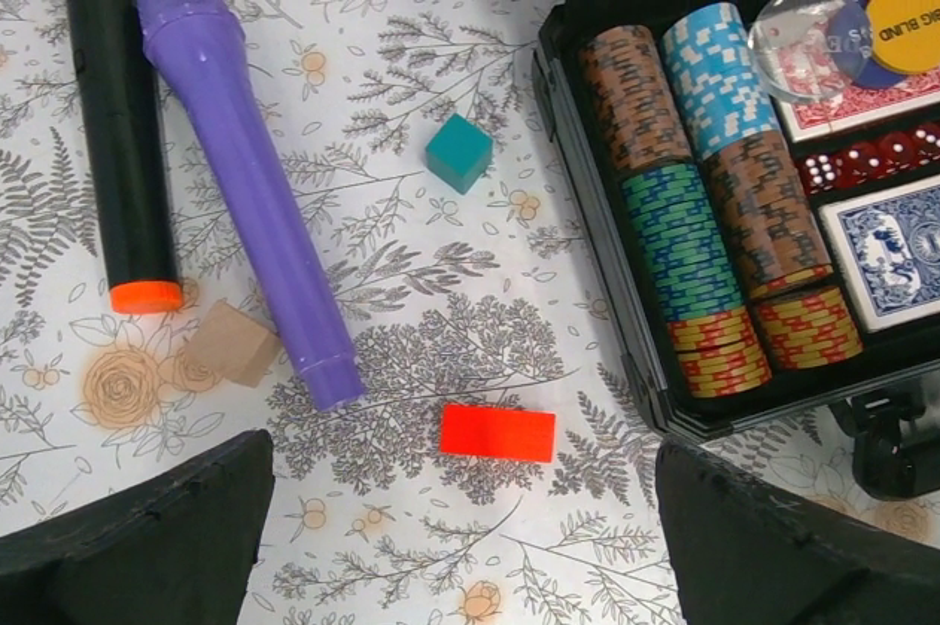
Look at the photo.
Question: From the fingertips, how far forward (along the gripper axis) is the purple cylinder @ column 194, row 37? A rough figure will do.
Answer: The gripper's remaining advance to be level with the purple cylinder @ column 194, row 37 is 23 cm.

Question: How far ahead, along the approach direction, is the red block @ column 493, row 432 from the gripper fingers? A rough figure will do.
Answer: In the pointing direction, the distance still to close between the jaws and the red block @ column 493, row 432 is 9 cm.

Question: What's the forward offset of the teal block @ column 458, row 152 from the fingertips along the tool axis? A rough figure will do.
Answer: The teal block @ column 458, row 152 lies ahead of the gripper tips, along the gripper axis, by 20 cm.

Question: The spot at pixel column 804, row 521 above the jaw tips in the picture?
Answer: No.

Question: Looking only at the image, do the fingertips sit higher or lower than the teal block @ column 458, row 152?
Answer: The fingertips are lower in the image.

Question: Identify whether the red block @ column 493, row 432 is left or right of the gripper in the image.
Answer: To center on the red block @ column 493, row 432, the arm must translate right.

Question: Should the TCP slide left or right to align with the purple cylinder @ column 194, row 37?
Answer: From the hand's current position, the purple cylinder @ column 194, row 37 is to the left.

